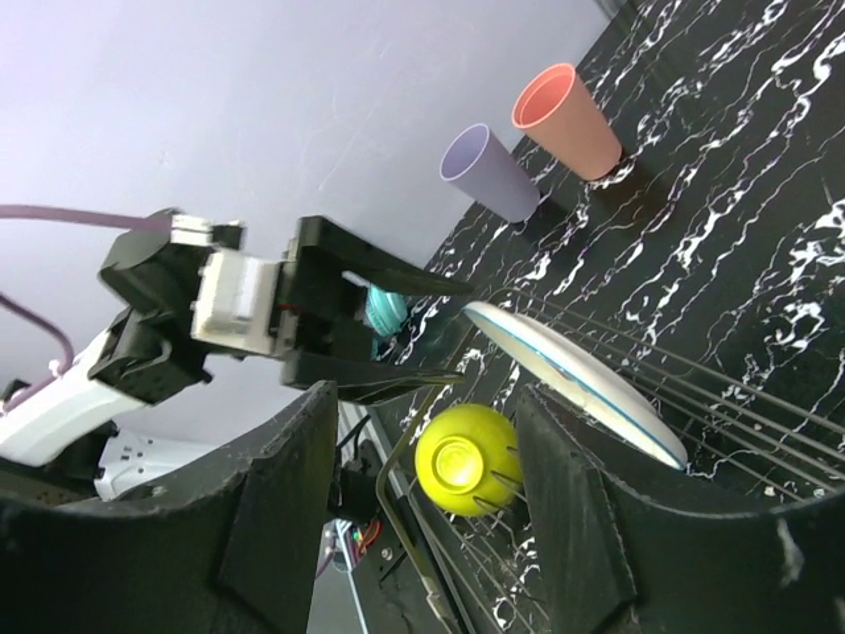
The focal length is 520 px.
**Will the fingertips stop short of the yellow-green bowl near column 468, row 472 if the gripper is pushed forward 30 cm? Answer yes or no.**
no

**So in this frame, is the plate near column 561, row 363 off to the left or the right of the gripper?**
right

**which direction should the gripper slide sideways so it gets closer to the yellow-green bowl near column 468, row 472?**
right

**On screen, is the yellow-green bowl near column 468, row 472 positioned down or up compared with the plate near column 561, row 363?**
down

